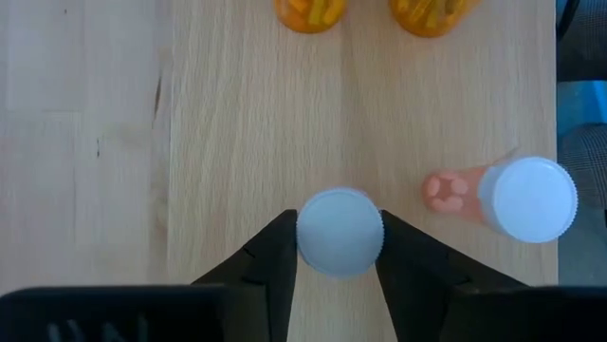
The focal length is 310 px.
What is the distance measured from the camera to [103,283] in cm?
19.6

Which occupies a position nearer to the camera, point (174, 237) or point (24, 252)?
point (174, 237)

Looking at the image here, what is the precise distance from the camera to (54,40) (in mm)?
200

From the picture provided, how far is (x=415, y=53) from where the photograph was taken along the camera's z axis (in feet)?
0.51

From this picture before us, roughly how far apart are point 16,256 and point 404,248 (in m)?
0.25

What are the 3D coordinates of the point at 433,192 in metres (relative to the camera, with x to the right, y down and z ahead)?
(0.061, 0.009, 0.147)

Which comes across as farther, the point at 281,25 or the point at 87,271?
the point at 87,271

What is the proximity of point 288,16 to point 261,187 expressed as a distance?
8.4cm

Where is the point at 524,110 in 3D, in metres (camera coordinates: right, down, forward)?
(0.113, -0.033, 0.156)

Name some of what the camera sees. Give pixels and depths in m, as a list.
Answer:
- pink bottle [503,199]: 0.093 m
- white-capped medicine bottle [340,231]: 0.090 m

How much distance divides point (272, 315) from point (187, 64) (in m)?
0.13

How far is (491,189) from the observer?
0.10m

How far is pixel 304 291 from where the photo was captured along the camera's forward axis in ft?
0.50

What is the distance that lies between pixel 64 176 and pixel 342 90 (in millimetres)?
187

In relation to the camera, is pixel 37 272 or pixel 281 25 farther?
pixel 37 272

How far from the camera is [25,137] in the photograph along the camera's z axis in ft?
0.65

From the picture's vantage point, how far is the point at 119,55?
0.20 metres

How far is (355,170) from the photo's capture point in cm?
15.4
